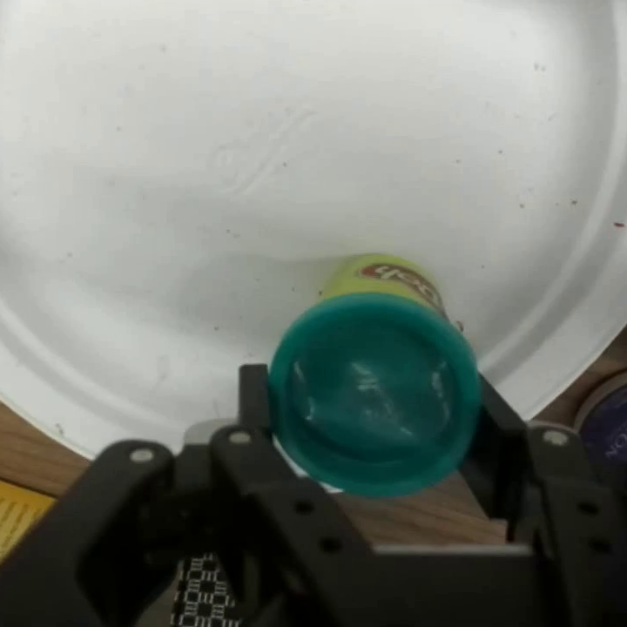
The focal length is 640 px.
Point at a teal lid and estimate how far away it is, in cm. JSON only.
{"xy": [374, 377], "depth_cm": 15.0}
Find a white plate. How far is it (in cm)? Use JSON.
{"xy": [133, 158], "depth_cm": 18.5}
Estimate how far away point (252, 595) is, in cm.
10.5
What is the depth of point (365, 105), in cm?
17.4
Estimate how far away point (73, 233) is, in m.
0.195
